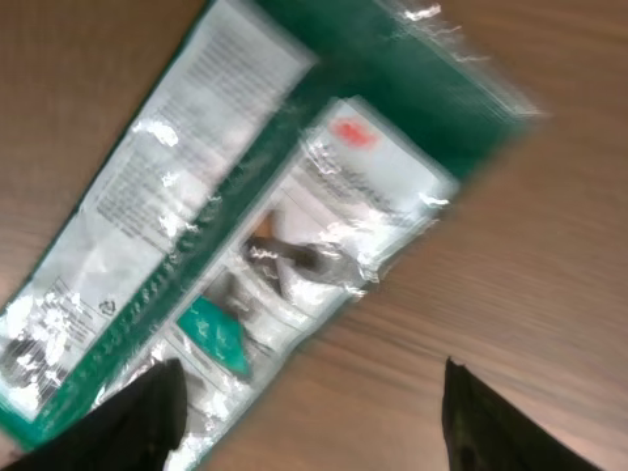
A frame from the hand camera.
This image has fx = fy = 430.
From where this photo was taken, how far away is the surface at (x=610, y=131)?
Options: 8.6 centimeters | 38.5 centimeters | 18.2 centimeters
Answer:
18.2 centimeters
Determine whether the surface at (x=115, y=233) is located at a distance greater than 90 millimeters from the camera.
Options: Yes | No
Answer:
Yes
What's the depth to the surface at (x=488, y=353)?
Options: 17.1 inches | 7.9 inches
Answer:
7.9 inches
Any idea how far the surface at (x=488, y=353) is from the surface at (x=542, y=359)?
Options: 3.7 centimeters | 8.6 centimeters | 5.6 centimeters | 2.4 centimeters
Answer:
2.4 centimeters
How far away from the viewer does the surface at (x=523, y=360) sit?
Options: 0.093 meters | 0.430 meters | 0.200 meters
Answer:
0.200 meters
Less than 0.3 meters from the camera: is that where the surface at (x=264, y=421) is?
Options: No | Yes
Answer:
Yes
